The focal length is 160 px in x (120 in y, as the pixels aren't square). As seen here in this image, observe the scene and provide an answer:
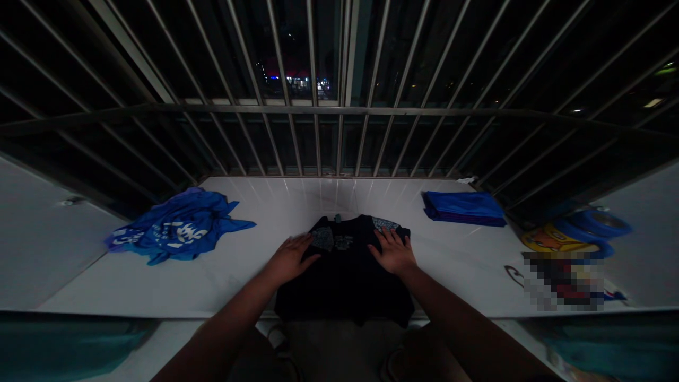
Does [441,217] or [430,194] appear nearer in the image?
[441,217]

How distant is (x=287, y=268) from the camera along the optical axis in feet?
1.325

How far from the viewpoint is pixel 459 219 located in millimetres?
634

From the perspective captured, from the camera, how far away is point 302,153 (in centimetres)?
95.2

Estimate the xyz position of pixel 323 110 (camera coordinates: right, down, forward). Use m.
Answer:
(-0.040, -0.367, 0.605)

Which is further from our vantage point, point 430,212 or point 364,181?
point 364,181

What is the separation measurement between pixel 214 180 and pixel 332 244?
863mm

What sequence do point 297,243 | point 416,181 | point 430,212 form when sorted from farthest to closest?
1. point 416,181
2. point 430,212
3. point 297,243

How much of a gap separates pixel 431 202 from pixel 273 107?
2.606 feet

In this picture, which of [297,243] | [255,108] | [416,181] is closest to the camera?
[297,243]

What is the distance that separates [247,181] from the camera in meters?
0.971

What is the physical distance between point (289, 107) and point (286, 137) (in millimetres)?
312

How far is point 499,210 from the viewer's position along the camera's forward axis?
2.118ft

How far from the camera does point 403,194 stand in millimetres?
1026

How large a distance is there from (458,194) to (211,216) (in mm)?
992

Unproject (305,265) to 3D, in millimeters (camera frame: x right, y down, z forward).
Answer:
(-79, 283, 445)

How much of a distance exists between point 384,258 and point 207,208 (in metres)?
0.673

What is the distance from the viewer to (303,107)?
593 mm

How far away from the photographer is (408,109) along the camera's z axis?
614 millimetres

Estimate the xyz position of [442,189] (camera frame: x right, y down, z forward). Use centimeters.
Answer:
(60.5, 2.9, 92.4)

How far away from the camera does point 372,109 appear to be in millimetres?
610

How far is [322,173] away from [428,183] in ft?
2.030

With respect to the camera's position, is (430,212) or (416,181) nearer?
(430,212)
